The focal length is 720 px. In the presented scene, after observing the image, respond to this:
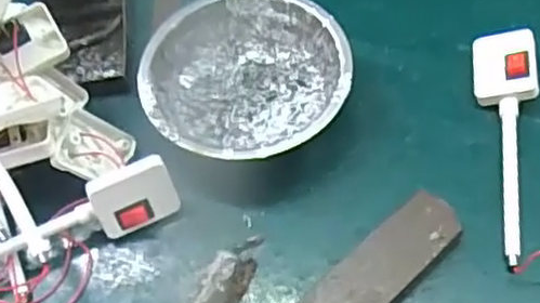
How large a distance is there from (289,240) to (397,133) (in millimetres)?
97

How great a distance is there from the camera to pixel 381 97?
1.513 feet

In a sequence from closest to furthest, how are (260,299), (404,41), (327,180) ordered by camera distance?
(260,299)
(327,180)
(404,41)

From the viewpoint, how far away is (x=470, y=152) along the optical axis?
436 millimetres

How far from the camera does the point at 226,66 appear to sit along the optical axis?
0.481 m

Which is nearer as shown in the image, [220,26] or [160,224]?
[160,224]

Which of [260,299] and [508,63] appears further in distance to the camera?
[508,63]

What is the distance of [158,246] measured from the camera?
0.427 meters

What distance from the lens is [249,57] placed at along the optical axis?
482 mm

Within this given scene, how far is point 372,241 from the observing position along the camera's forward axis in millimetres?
393

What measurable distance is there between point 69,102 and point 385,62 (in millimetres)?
207

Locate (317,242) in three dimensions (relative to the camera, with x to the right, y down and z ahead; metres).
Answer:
(0.028, 0.053, 0.419)

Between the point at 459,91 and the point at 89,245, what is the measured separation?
0.812 ft

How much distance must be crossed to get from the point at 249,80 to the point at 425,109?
11.5 cm

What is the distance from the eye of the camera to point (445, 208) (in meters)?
0.402

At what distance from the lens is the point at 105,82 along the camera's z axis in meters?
0.478

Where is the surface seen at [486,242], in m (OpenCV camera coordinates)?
(0.122, 0.052, 0.407)

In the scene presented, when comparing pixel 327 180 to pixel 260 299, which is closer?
pixel 260 299

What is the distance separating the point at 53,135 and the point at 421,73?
0.234 meters

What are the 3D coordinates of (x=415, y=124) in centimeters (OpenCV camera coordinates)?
(9.0, -1.7, 44.9)

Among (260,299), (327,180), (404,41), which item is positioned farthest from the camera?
(404,41)

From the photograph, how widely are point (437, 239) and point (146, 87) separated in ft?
0.635

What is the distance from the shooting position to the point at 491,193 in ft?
1.380
